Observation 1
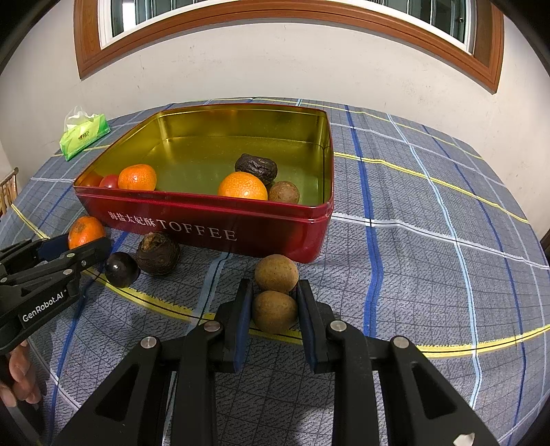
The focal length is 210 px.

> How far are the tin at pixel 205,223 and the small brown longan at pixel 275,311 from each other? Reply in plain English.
The straight-line distance between the tin at pixel 205,223 and the small brown longan at pixel 275,311 is 6.7 centimeters.
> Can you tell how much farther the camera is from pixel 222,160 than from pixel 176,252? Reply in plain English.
Subtracting the depth of pixel 176,252 from that of pixel 222,160 gives 9.0 centimeters.
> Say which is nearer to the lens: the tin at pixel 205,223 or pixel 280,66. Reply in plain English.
Looking at the tin at pixel 205,223 and pixel 280,66, the camera sits closer to the tin at pixel 205,223.
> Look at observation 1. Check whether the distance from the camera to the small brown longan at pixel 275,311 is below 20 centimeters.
Yes.
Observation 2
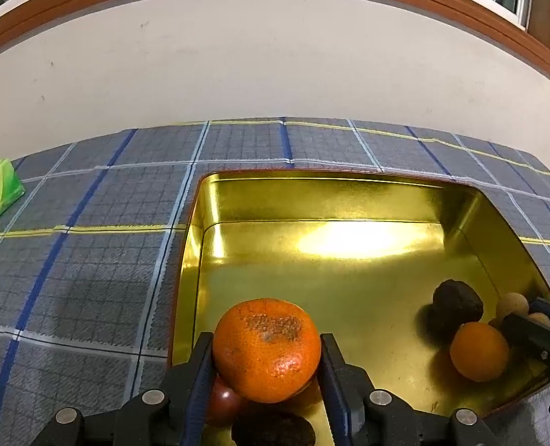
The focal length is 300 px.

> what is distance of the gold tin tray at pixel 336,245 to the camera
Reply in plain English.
From where the picture was taken, the gold tin tray at pixel 336,245 is about 22.3 centimeters away.
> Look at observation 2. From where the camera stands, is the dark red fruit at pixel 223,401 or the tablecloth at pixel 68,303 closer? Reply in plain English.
Between the tablecloth at pixel 68,303 and the dark red fruit at pixel 223,401, the nearer to the camera turns out to be the dark red fruit.
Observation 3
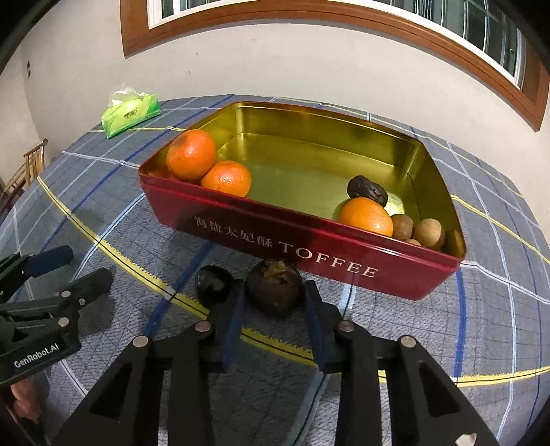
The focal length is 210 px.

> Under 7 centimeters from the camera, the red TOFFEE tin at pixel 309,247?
No.
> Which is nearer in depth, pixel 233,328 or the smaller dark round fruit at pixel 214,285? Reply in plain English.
Between pixel 233,328 and the smaller dark round fruit at pixel 214,285, the one more in the foreground is pixel 233,328.
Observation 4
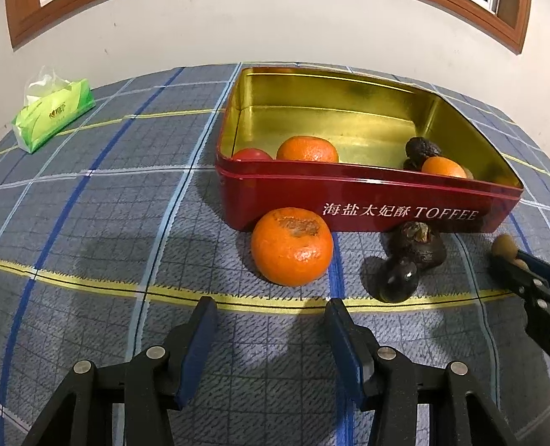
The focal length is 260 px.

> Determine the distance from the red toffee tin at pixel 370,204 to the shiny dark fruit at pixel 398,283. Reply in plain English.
The 3D distance between the red toffee tin at pixel 370,204 and the shiny dark fruit at pixel 398,283 comes to 4.8 centimeters.
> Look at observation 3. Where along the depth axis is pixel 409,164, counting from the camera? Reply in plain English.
In camera coordinates, pixel 409,164 has a depth of 20.6 centimeters.
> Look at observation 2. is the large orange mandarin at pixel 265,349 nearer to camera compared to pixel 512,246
Yes.
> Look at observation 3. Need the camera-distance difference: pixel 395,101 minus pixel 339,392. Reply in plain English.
Relative to pixel 339,392, pixel 395,101 is further back by 33.0 centimeters.
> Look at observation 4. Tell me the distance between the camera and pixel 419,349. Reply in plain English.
The range from the camera to pixel 419,349 is 11.0 centimeters.
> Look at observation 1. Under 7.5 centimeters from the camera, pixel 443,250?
No.
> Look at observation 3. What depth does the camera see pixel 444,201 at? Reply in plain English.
The scene depth at pixel 444,201 is 12.4 centimeters.
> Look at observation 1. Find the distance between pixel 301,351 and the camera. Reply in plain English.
Looking through the camera, pixel 301,351 is about 10.5 centimeters away.
